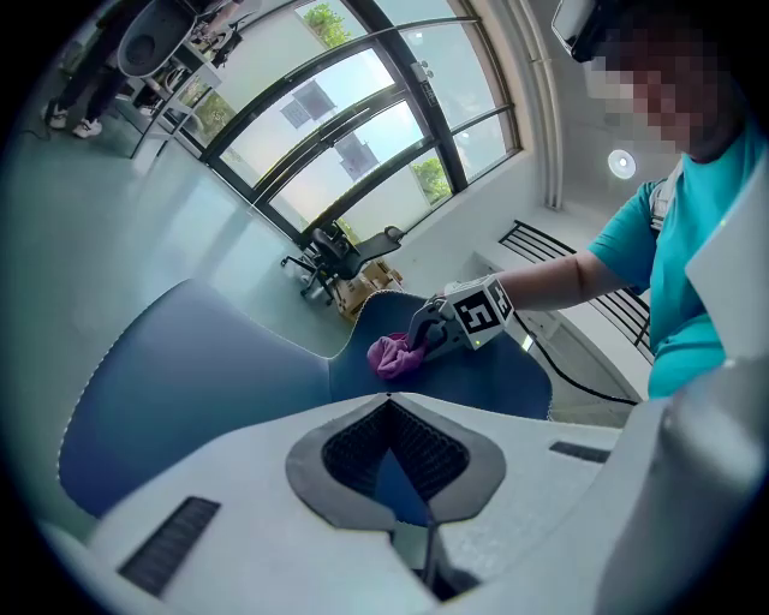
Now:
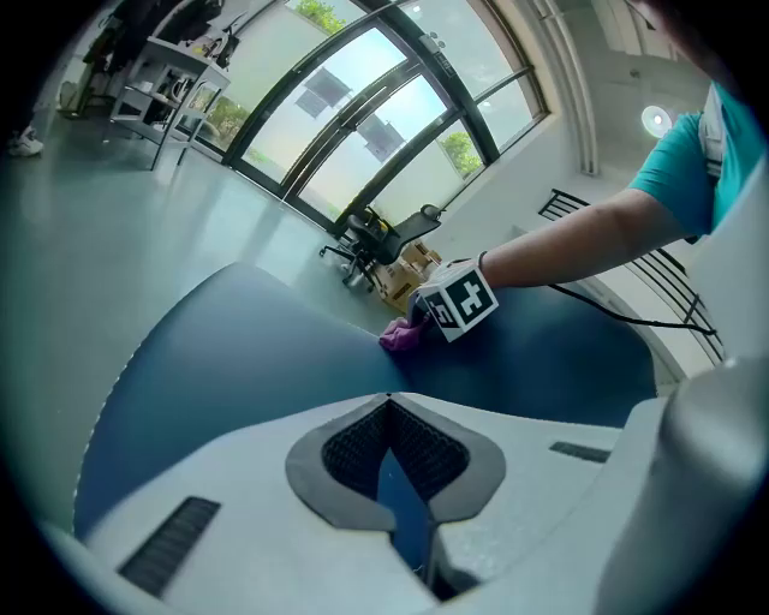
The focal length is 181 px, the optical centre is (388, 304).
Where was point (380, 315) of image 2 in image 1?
[333, 330]
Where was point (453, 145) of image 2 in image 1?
[428, 171]
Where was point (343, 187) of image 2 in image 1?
[312, 200]
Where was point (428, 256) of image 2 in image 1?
[389, 275]
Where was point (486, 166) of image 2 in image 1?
[453, 194]
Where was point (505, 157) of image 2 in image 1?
[473, 188]
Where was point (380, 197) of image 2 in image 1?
[347, 214]
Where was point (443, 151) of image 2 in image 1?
[414, 177]
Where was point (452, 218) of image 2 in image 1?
[414, 240]
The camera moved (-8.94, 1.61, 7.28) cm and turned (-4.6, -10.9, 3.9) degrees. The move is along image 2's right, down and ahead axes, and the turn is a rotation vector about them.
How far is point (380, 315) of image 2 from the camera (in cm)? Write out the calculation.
Same point in image 1: (333, 330)
Lens distortion: small
With the camera's turn undone = (333, 330) rotated by (4.6, 10.9, -3.9) degrees = (371, 317)
Parallax in x = 371 - 380 = -9 px, too small to triangulate
Depth ≈ 170.6 cm
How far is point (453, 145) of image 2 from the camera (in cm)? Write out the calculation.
Same point in image 1: (428, 171)
Lens distortion: too large to triangulate
Depth ≈ 203.7 cm
